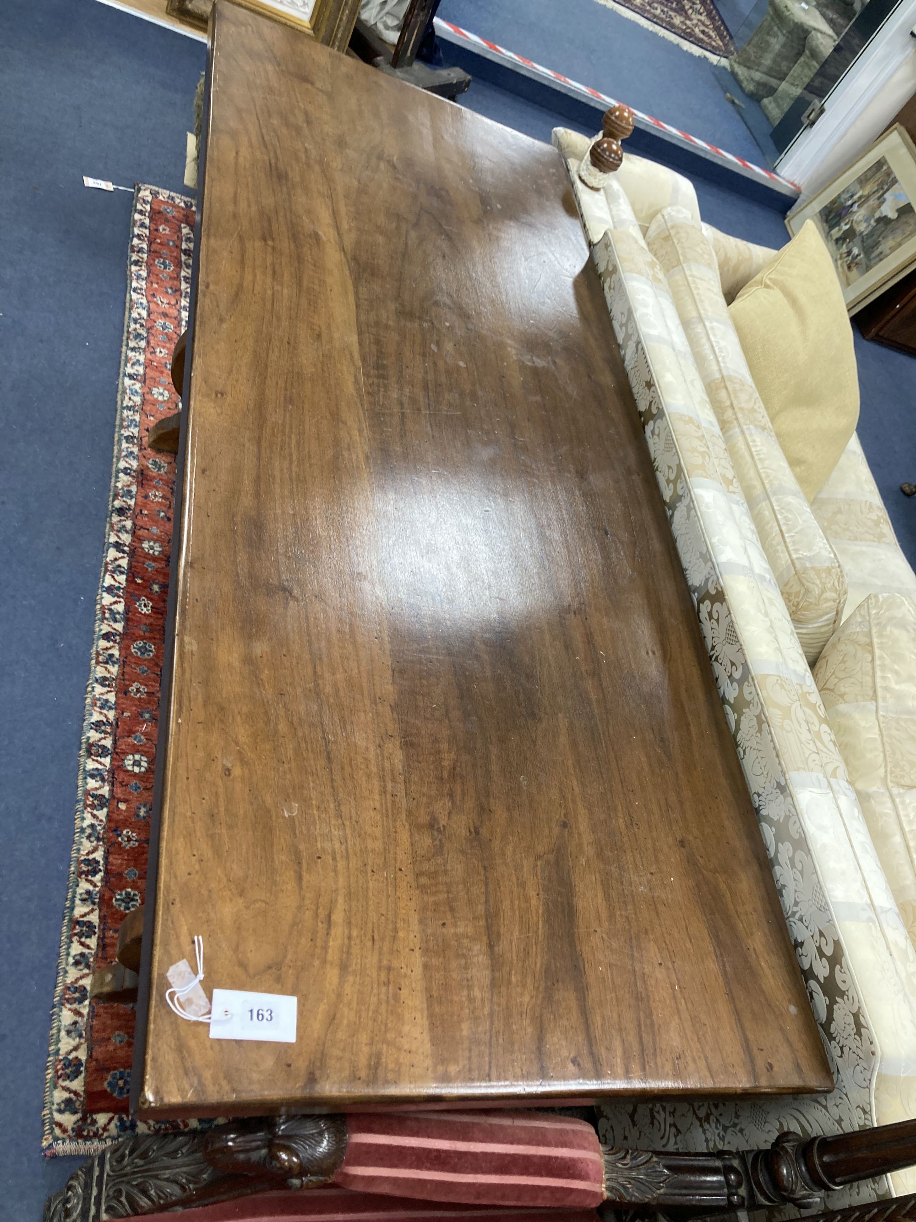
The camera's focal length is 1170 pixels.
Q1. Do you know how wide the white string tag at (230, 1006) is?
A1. 5 cm

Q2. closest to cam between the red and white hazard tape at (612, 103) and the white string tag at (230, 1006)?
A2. the white string tag

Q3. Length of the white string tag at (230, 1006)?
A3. 13 cm

